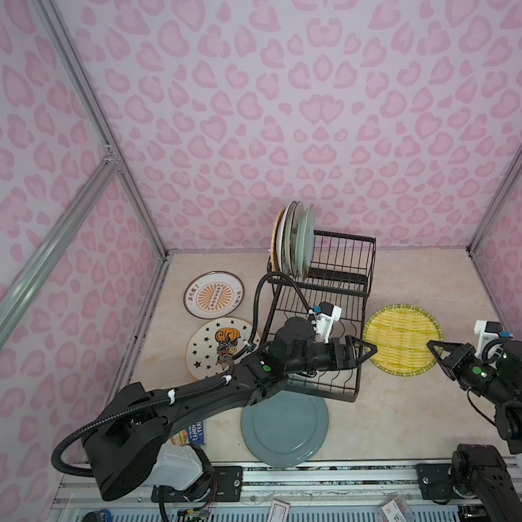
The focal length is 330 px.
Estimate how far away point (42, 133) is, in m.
0.711
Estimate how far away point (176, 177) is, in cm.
103.0
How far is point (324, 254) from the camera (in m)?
0.929
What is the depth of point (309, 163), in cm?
100.0
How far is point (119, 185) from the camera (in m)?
0.991
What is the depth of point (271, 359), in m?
0.634
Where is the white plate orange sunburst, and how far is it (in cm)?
(209, 294), 109.2 cm
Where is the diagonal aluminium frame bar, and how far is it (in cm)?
(107, 167), 89.6 cm
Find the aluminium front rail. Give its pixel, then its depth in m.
(286, 483), 0.764 m
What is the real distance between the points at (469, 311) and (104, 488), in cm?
103.8
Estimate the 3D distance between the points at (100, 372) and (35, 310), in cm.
28.6
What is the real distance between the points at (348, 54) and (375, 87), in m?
0.105
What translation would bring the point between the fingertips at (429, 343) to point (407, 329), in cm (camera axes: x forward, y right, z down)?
4.0, -3.6, -2.4
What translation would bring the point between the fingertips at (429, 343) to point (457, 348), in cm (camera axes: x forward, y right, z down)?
-6.5, 3.2, -0.3
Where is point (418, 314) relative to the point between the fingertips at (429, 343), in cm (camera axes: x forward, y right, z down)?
4.0, -1.0, -6.1
